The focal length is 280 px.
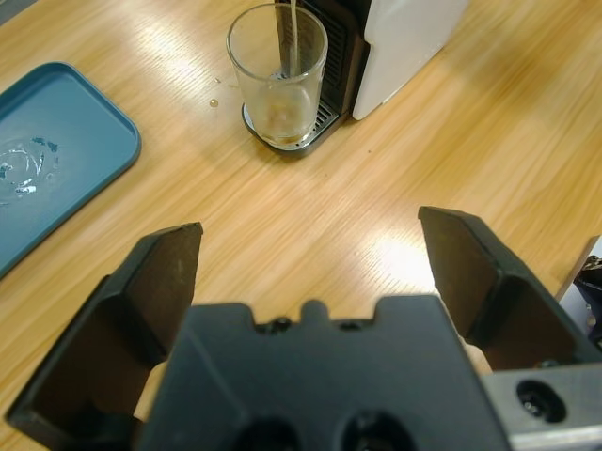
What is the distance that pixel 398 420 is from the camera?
41 mm

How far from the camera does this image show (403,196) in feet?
0.968

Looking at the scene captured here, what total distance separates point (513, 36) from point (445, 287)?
1.451 ft

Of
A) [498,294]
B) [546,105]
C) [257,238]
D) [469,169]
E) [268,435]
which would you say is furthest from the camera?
[546,105]

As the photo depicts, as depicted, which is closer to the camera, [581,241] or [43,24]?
[581,241]

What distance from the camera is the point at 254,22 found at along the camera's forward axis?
214mm

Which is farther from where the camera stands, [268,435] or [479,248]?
[479,248]

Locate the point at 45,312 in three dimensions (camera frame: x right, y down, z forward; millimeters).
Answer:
(-239, 63, 250)

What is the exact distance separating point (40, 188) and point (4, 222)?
0.047m

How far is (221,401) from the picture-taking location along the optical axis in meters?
0.044

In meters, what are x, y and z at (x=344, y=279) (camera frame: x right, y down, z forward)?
(0.036, 0.035, 0.272)

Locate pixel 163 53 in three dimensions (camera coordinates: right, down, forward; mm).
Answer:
(-168, -222, 321)

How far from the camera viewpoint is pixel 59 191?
27.5 cm

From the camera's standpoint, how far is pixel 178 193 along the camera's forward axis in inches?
11.15

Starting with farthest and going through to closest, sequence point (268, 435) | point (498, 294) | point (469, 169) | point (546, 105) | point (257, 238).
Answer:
point (546, 105)
point (469, 169)
point (257, 238)
point (498, 294)
point (268, 435)

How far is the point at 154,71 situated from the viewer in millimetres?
315

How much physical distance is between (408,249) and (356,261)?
2.19 inches

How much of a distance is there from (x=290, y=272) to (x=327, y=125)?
154 mm

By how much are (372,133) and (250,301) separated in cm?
22.3

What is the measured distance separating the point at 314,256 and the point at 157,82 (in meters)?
0.264

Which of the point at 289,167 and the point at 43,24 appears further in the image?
the point at 43,24

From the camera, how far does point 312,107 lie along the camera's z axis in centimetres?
24.2

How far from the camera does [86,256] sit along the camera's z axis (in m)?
0.264
